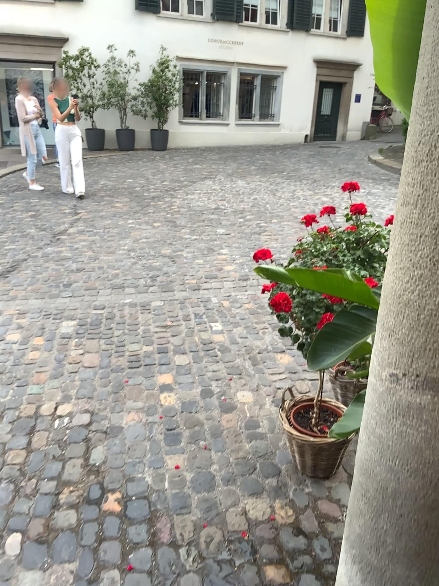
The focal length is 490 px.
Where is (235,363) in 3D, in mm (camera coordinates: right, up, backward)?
(105, -480, -3029)

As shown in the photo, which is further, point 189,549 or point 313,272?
point 189,549

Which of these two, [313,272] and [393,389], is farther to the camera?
[313,272]

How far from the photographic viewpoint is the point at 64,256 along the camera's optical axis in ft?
16.4

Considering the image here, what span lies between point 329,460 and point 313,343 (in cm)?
86

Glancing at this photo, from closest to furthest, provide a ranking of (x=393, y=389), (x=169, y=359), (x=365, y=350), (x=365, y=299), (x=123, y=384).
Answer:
1. (x=393, y=389)
2. (x=365, y=299)
3. (x=365, y=350)
4. (x=123, y=384)
5. (x=169, y=359)

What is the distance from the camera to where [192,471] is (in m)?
2.14

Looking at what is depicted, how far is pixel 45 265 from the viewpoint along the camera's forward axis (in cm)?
475

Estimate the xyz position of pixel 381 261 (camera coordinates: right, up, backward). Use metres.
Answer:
(0.66, 0.10, -1.98)

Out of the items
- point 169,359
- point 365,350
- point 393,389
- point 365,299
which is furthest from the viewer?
point 169,359

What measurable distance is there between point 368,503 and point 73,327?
9.26 ft

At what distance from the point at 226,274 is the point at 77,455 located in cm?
253

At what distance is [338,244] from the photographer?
205cm

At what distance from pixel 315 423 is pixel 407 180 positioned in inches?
58.3

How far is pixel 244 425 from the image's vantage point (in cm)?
244

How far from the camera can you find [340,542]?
115cm

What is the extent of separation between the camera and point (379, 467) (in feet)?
3.31

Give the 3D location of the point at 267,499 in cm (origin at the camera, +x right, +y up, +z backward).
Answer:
(20, -86, -198)

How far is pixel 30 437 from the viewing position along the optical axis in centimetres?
234

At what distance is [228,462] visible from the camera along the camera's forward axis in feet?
7.19

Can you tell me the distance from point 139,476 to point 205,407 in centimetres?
59

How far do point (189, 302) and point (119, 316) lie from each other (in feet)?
1.92

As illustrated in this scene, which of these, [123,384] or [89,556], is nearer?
[89,556]
